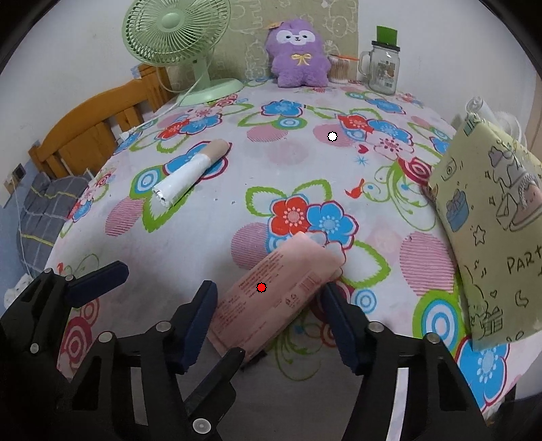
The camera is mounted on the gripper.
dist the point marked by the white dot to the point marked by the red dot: 8.3 inches
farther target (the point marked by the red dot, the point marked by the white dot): The point marked by the white dot
